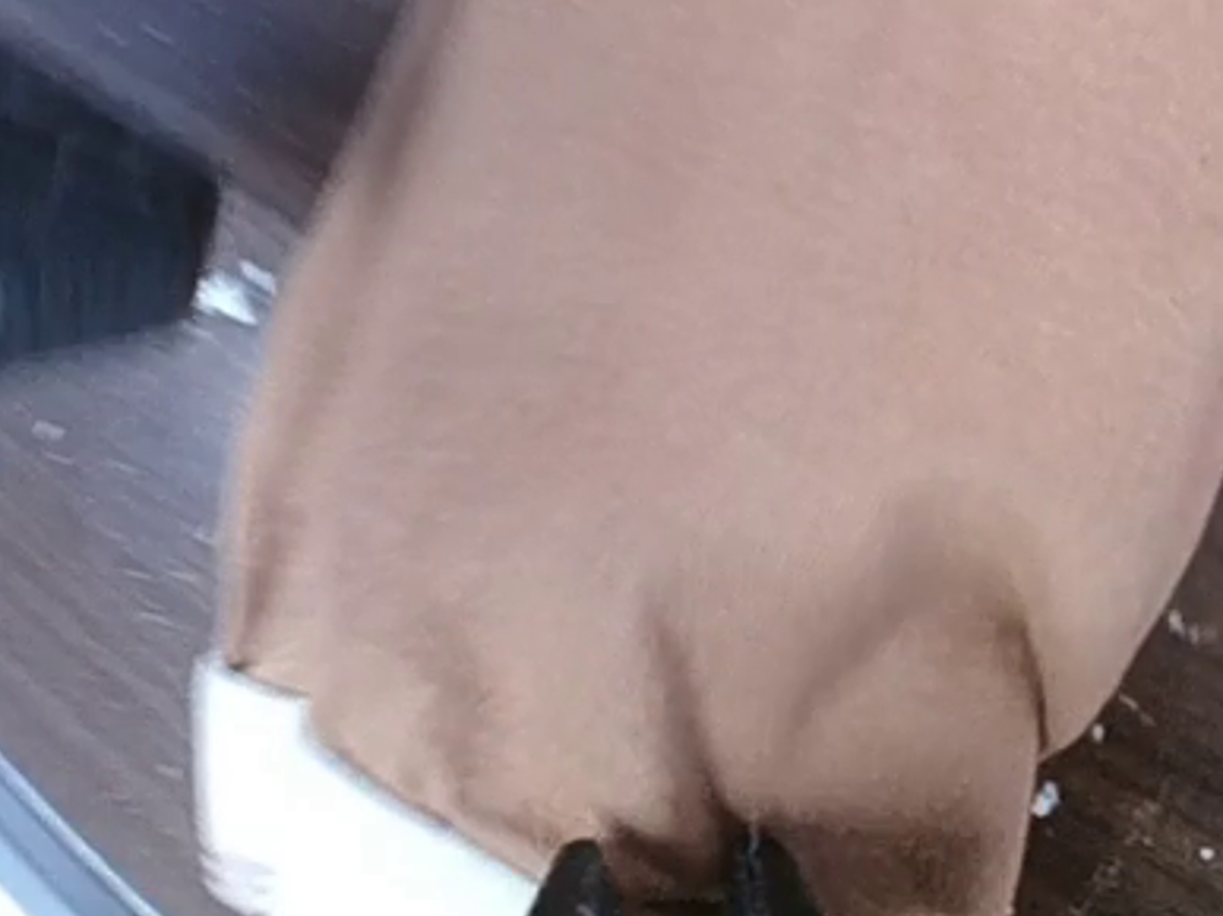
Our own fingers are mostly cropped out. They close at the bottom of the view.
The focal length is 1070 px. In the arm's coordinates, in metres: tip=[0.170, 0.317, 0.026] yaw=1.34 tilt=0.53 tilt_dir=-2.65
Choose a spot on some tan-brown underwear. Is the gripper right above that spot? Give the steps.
Tan-brown underwear: pixel (930, 26)
Where the gripper would land: (692, 855)
Error right in the picture ~ 0.022 m
Error up in the picture ~ 0.080 m
Picture right, in the arm's axes = (cos(yaw), sin(yaw)) = (cos(1.34), sin(1.34)) = (0.229, 0.973)
Picture up, in the arm's axes = (-sin(yaw), cos(yaw)) = (-0.973, 0.229)
Move = error right * picture right + error up * picture up = 0.022 * (0.229, 0.973) + 0.080 * (-0.973, 0.229) = (-0.073, 0.040) m
Goal = tip + move = (0.170, 0.317) + (-0.073, 0.040) = (0.097, 0.357) m
Distance to move = sqrt((-0.073)**2 + 0.040**2) = 0.083 m
Lined up (within 0.02 m)? 0.083 >= 0.02, so no
